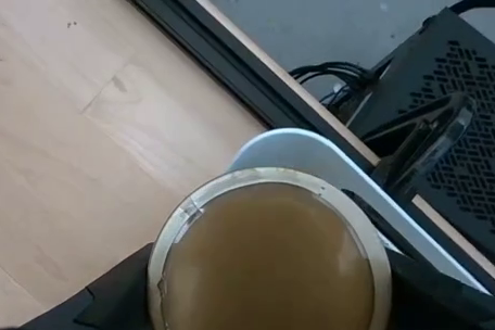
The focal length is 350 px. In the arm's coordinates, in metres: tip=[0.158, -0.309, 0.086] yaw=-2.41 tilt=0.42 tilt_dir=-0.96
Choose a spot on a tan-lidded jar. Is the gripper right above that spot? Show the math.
Tan-lidded jar: pixel (270, 267)
Where the gripper would land: (259, 257)
Offset right in the picture: about -0.001 m
Offset up in the picture: about 0.001 m
Picture right, in the arm's axes = (cos(yaw), sin(yaw)) = (cos(-2.41), sin(-2.41)) = (-0.744, -0.668)
Picture up, in the arm's axes = (-sin(yaw), cos(yaw)) = (0.668, -0.744)
Move = offset right * picture right + offset up * picture up = -0.001 * (-0.744, -0.668) + 0.001 * (0.668, -0.744) = (0.001, 0.000) m
Goal = tip + move = (0.158, -0.309) + (0.001, 0.000) = (0.159, -0.309) m
Length of the move = sqrt(0.001^2 + 0.000^2) = 0.001 m
Lined up (within 0.02 m)? 0.001 < 0.02, so yes
